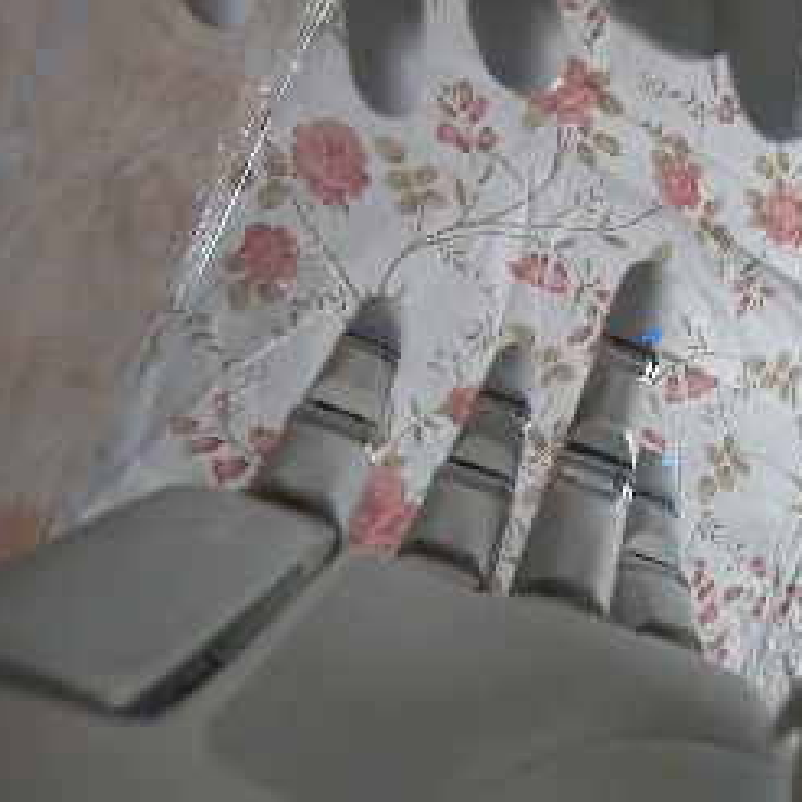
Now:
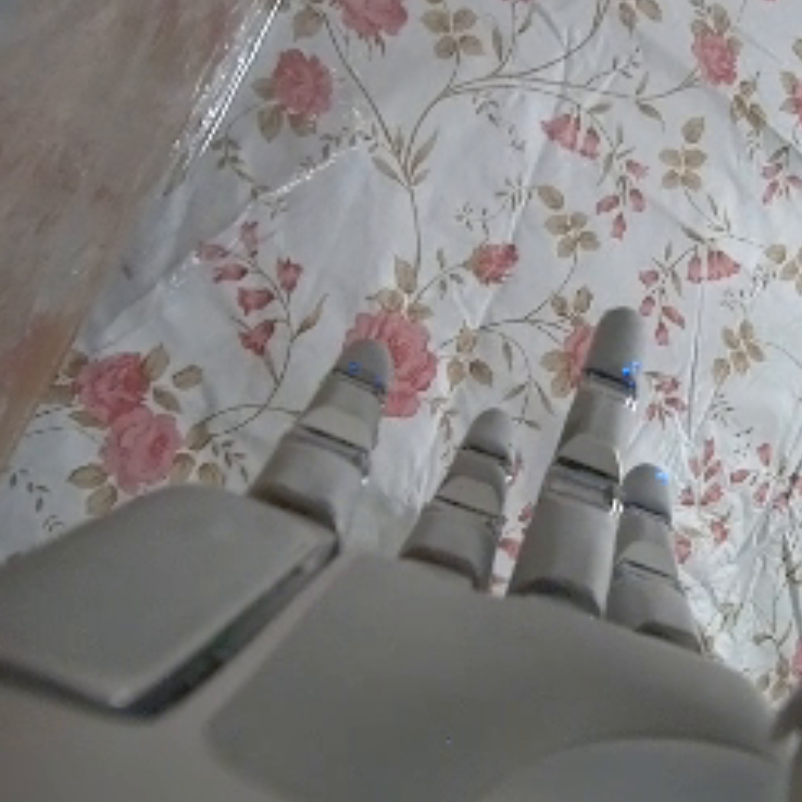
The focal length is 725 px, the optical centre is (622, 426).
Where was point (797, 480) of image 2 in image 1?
[794, 590]
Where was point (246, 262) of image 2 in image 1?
[220, 433]
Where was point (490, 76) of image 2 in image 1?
[455, 226]
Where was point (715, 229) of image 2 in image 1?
[691, 348]
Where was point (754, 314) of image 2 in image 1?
[737, 427]
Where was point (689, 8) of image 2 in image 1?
[648, 139]
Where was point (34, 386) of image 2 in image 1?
hidden
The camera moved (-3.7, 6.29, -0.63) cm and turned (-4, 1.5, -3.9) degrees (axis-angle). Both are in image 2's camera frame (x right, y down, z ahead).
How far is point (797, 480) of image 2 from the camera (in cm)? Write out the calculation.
In image 1: (794, 590)
Lens distortion: small, but non-square pixels can throw off triangulation
Estimated depth ≈ 77.4 cm
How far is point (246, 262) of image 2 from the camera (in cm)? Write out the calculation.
In image 1: (220, 433)
Lens distortion: small, but non-square pixels can throw off triangulation
Estimated depth ≈ 58.3 cm
